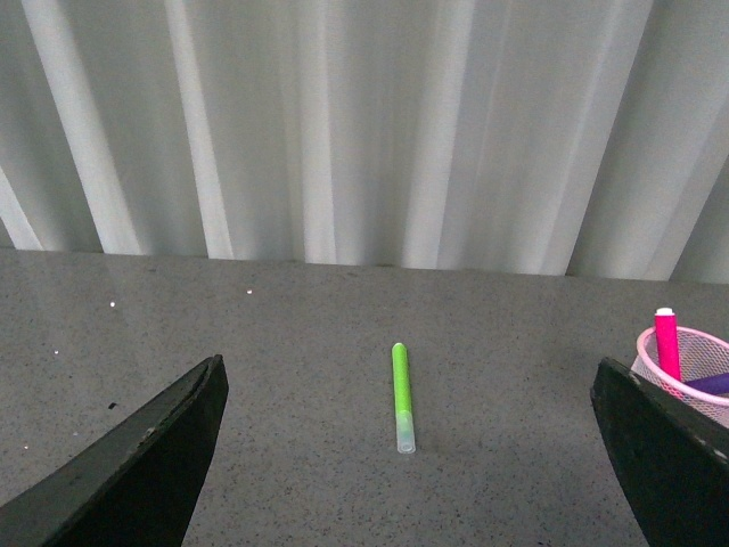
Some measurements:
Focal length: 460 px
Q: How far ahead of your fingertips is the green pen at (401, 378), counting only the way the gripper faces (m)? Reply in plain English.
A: Close to 0.274 meters.
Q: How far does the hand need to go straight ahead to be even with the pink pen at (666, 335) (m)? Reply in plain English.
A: The pink pen at (666, 335) is 0.224 meters ahead.
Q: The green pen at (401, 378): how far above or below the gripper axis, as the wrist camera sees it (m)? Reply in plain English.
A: A correction of 0.250 meters down.
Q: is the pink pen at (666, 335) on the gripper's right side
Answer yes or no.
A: Yes
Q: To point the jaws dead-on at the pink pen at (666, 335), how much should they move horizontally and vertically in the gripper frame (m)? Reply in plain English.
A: It's 0.243 meters right and 0.158 meters down in the gripper's frame.
